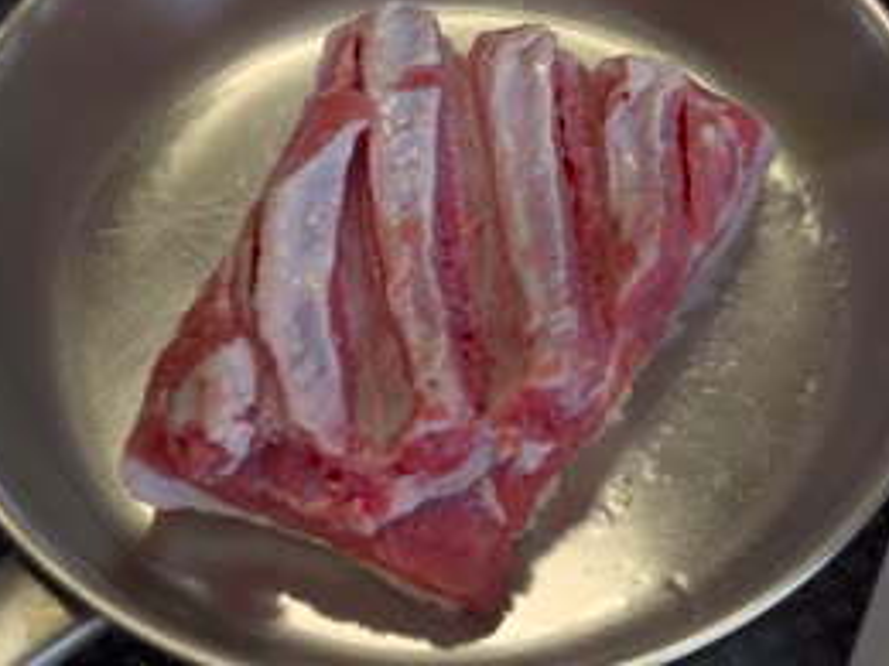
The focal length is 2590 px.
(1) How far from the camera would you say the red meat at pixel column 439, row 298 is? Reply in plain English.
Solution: Around 68.2 cm.
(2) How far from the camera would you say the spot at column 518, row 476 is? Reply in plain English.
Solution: Around 68.0 cm.
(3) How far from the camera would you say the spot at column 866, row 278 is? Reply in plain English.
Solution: Around 74.9 cm.
